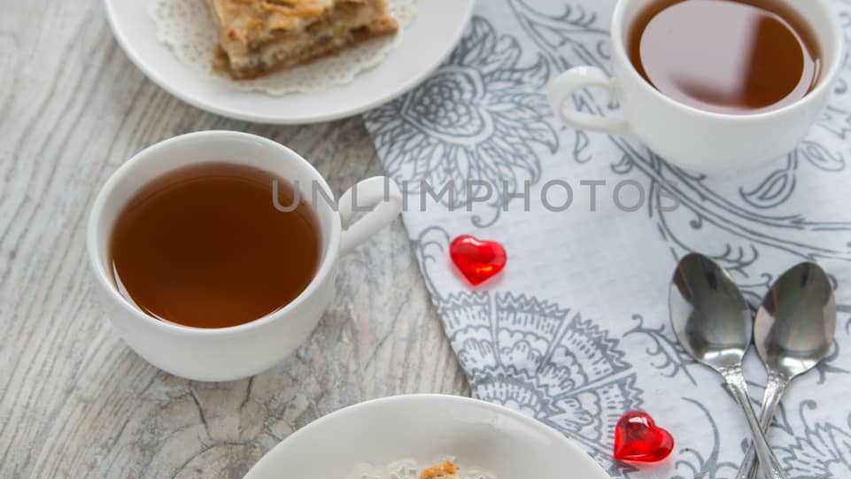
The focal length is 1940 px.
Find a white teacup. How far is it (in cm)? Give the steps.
Pixel: (253, 333)
Edges: (109, 319), (387, 181)
Span in pixels = sqrt((387 - 109)**2 + (319 - 181)**2) = 310 px
Real span ~ 12.1 cm
Distance from the camera = focal length * real span / span in pixels = 1940 * 12.1 / 310 = 75.7 cm
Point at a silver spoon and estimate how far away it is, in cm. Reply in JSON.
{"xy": [723, 351], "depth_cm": 79.5}
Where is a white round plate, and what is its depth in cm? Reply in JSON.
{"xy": [427, 445], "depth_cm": 74.8}
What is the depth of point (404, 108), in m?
0.871
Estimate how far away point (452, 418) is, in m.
0.748
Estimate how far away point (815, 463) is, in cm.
77.2
